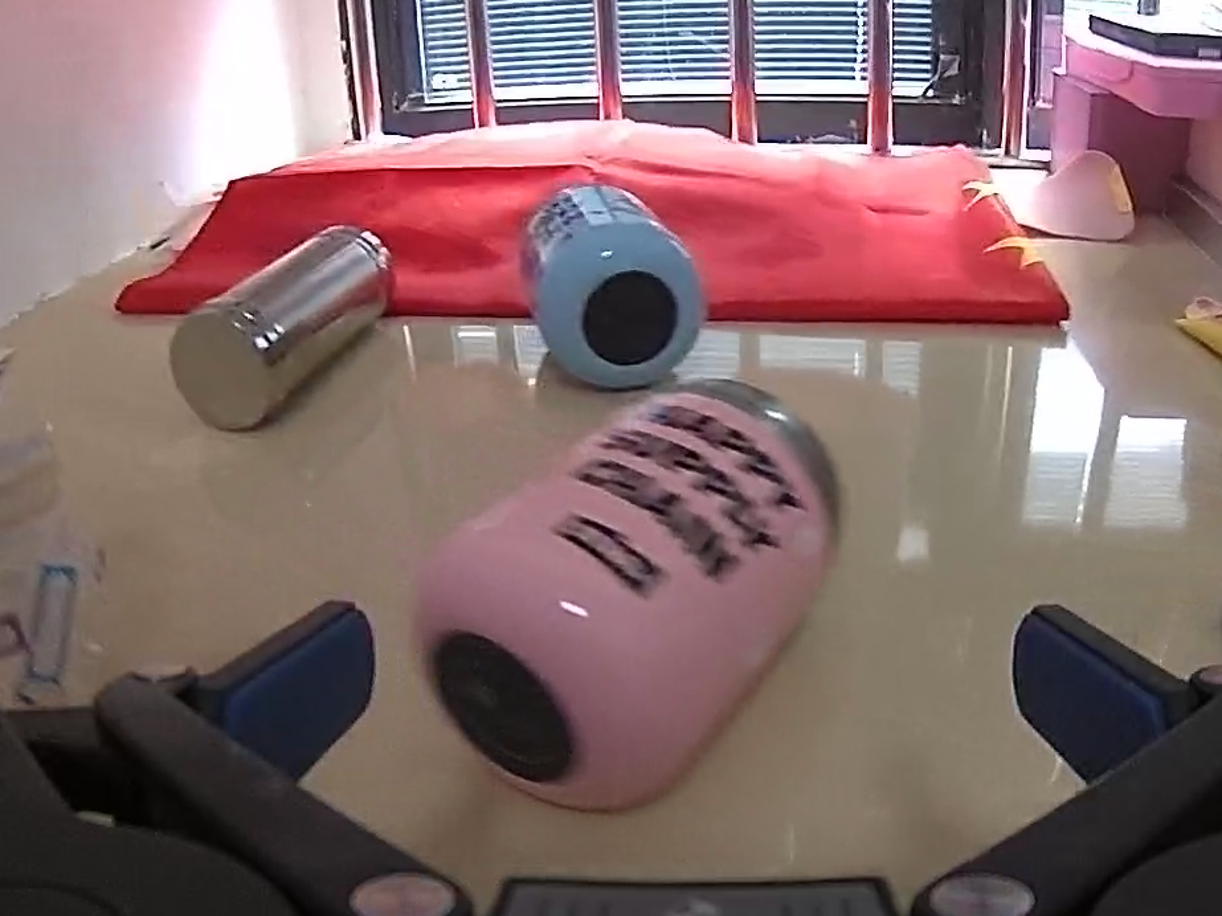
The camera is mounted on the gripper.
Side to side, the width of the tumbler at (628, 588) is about 7.7 centimeters.
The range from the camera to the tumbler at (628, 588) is 21.7 centimeters.
